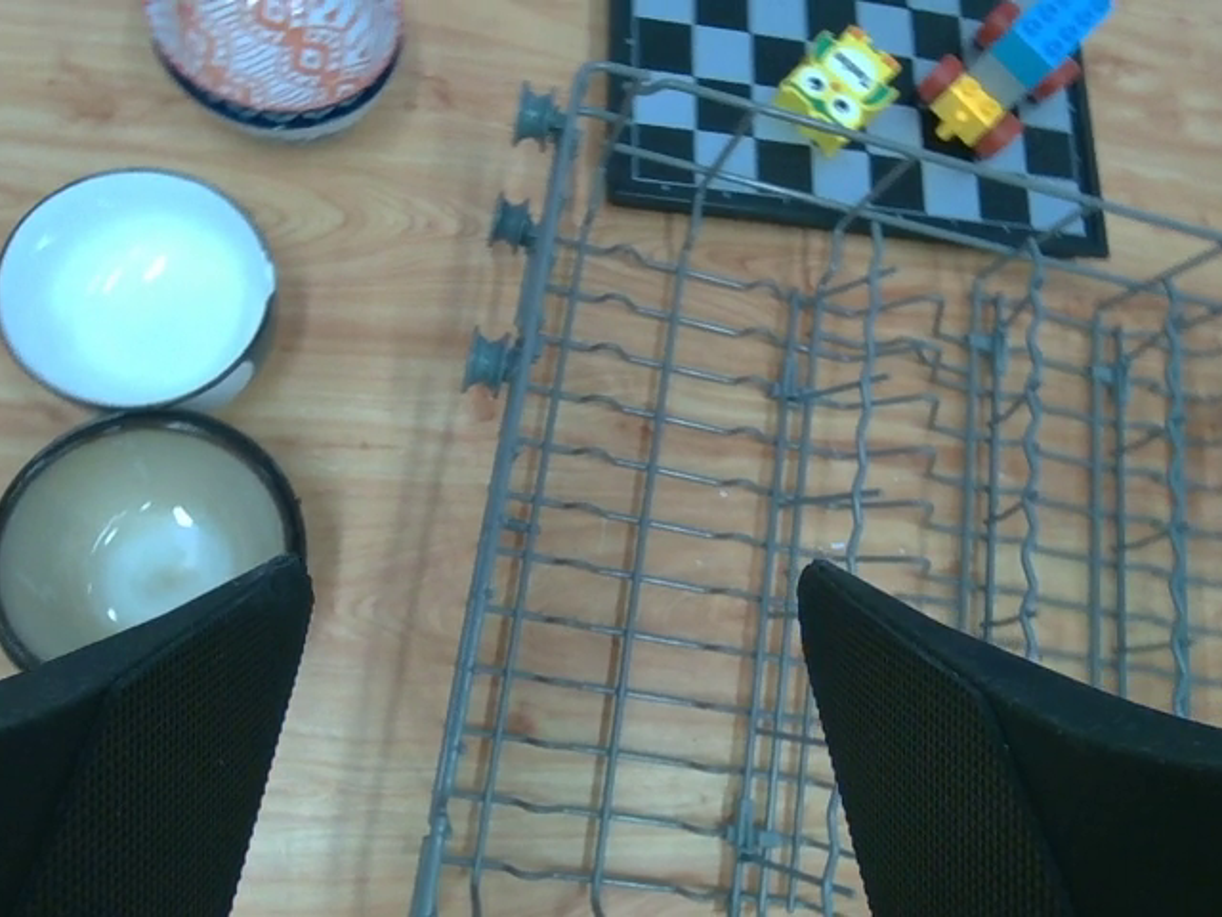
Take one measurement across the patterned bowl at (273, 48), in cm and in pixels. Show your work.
Physical size ≈ 10.4 cm
Edges: (167, 69), (396, 69)
Apparent size = 396 − 167 = 229 px
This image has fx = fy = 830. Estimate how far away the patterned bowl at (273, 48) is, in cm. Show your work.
Depth = focal length × physical size ÷ apparent size = 830 × 10.4 ÷ 229 = 37.7 cm
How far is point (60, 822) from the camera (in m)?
0.074
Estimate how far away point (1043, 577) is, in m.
0.468
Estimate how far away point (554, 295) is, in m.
0.455
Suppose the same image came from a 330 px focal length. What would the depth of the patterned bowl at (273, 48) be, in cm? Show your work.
Depth = focal length × physical size ÷ apparent size = 330 × 10.4 ÷ 229 = 15.0 cm
